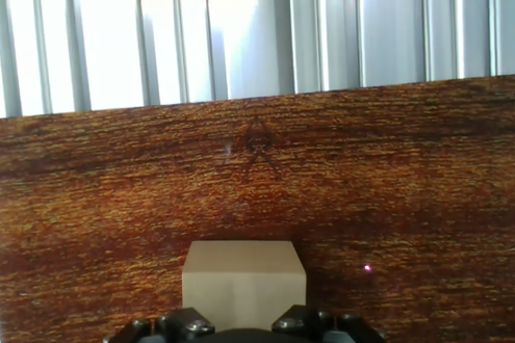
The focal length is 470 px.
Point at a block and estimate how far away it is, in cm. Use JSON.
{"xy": [242, 274], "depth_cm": 18.5}
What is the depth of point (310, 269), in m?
0.284
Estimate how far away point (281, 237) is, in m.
0.282
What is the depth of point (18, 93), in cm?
27.6
